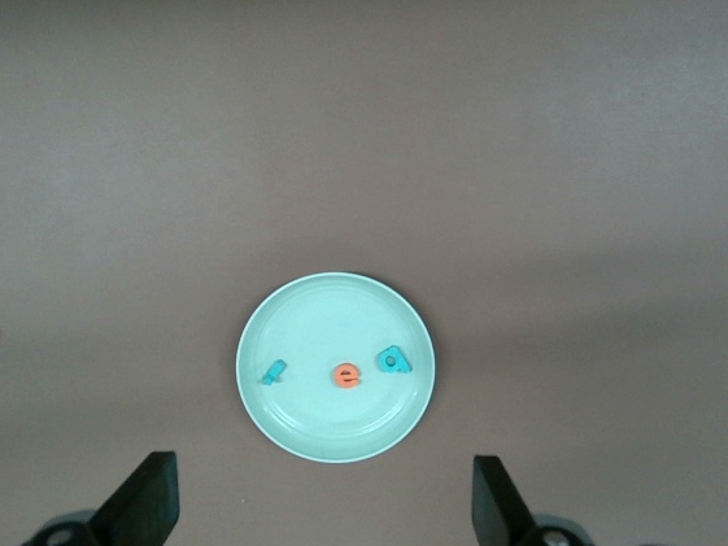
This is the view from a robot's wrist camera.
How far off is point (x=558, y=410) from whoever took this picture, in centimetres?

~52.9 cm

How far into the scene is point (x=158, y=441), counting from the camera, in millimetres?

~537 mm

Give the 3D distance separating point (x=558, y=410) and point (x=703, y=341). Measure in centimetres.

~16.6 cm

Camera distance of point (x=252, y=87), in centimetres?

~48.5 cm

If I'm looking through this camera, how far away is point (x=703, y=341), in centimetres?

~51.8 cm

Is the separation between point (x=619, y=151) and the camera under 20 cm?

no

